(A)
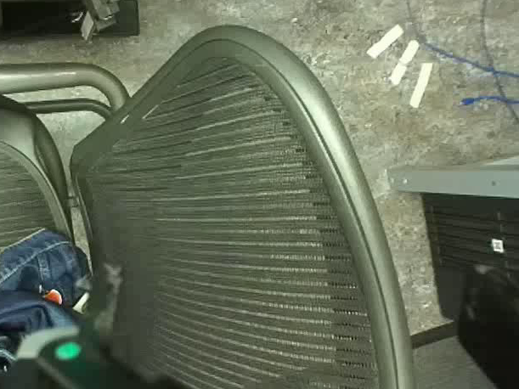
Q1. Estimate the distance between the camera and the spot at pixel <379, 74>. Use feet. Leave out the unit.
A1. 5

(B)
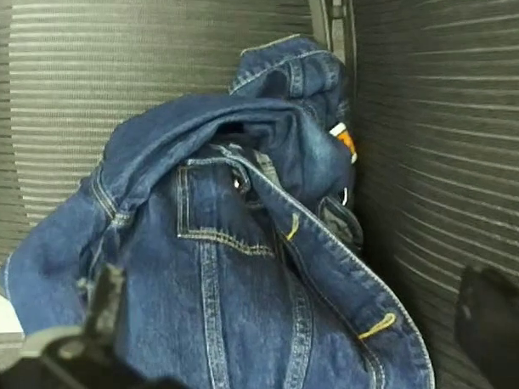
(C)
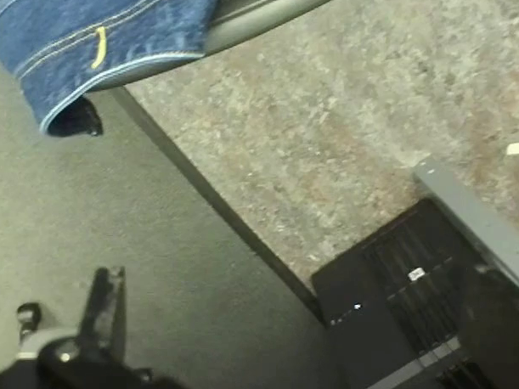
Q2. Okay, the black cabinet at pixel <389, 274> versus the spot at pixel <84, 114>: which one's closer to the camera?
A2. spot at pixel <84, 114>

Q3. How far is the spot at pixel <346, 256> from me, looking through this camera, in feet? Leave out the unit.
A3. 5

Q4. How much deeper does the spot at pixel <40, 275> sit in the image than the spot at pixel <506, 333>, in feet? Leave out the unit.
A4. 4

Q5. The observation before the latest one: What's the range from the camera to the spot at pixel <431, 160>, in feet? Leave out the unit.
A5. 2

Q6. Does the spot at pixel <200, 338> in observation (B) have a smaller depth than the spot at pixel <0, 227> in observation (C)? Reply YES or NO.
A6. YES

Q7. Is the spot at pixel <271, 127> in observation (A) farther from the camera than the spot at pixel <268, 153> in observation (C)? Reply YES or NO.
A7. NO

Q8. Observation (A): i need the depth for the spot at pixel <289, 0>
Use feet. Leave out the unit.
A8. 5

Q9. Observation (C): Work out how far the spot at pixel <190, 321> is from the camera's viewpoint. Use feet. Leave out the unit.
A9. 5

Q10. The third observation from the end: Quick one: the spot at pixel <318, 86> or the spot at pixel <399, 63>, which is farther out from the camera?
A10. spot at pixel <399, 63>

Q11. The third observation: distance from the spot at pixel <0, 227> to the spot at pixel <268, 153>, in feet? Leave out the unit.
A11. 2

